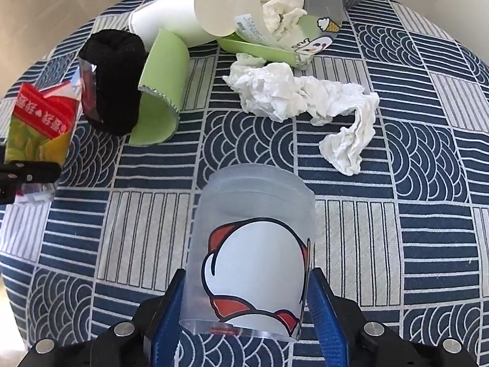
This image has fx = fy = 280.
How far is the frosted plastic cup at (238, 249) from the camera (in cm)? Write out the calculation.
Physical size ≈ 4.7 cm
Opposite edges: (190, 243), (310, 260)
Size in the image = √((310 − 190)² + (260 − 243)²) = 121 px
Distance = focal length × physical size / size in the image = 280 × 4.7 / 121 = 10.9 cm
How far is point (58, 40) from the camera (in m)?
0.445
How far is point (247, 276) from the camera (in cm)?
9.5
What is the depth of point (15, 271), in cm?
19.6
